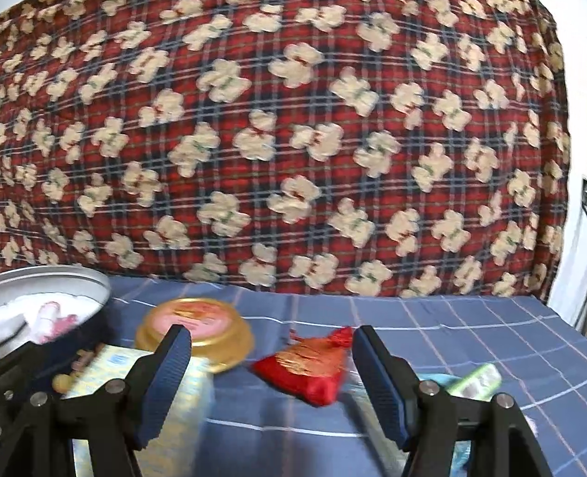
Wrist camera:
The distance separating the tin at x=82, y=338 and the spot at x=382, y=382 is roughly 23.9 centimeters.
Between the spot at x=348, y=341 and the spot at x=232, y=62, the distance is 40.9 centimeters.
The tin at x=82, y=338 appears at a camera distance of 18.5 centimeters.
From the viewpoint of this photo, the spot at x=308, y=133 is 40.2 centimeters away.
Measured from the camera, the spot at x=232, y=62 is 36.2 centimeters away.
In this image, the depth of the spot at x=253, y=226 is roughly 43.7 centimeters.
